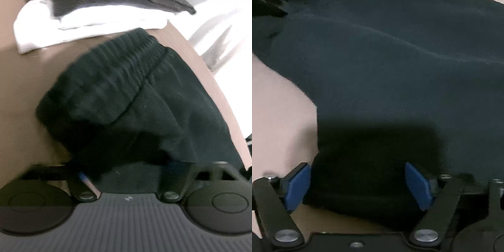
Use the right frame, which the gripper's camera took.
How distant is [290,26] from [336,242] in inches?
9.61

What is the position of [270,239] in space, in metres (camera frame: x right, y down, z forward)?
(-0.028, 0.031, 0.054)

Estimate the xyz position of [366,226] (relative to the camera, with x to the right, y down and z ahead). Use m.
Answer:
(-0.006, 0.060, 0.132)

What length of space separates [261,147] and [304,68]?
0.084 meters

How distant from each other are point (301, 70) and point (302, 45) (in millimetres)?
29

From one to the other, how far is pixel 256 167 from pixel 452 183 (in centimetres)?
15.4

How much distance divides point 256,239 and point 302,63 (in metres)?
0.192

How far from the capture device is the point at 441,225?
0.064 meters

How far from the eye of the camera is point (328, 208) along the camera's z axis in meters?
0.148

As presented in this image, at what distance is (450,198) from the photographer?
7.9 centimetres

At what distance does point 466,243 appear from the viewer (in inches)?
2.12

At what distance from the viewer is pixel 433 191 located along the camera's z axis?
9.4cm

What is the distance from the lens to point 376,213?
0.433 feet

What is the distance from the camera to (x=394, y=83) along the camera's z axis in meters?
0.184

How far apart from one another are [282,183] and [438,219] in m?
0.066

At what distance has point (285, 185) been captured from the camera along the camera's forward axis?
0.094 meters

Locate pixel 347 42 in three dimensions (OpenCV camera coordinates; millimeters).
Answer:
(-29, -79, 211)

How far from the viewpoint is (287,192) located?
8.9 centimetres
